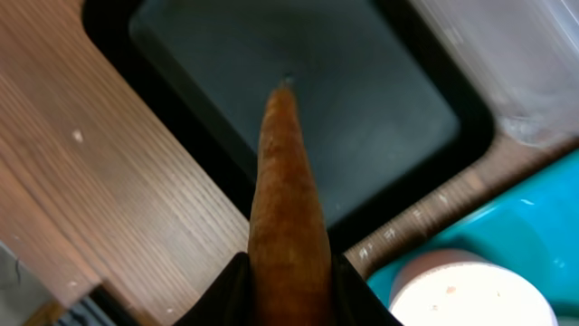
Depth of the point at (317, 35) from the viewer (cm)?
About 22.8 cm
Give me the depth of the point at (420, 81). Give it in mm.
About 226 mm
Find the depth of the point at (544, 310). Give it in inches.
About 7.9 in
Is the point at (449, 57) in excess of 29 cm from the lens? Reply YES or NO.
NO
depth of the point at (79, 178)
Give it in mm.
About 284 mm
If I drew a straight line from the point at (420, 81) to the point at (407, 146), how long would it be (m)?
About 0.051 m
